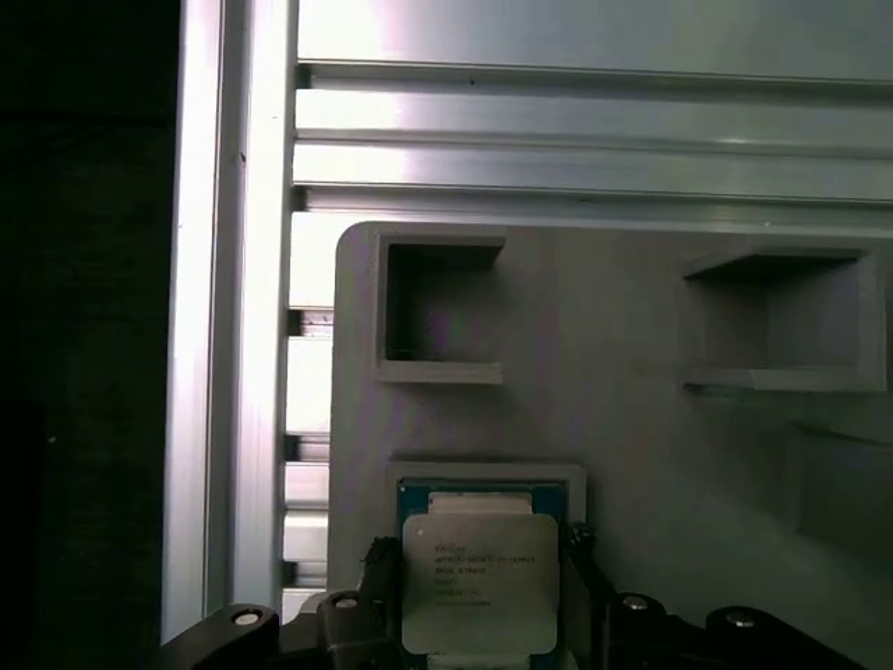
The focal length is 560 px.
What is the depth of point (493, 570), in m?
0.15
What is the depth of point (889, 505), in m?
0.14
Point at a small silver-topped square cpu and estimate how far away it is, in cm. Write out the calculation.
Pixel: (482, 571)
Edges: (405, 583), (558, 583)
Size in the image = 558 - 405 = 153 px
Real size ≈ 4.1 cm
Depth = focal length · real size / size in the image = 560 · 4.1 / 153 = 15.0 cm
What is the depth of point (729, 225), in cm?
18.2
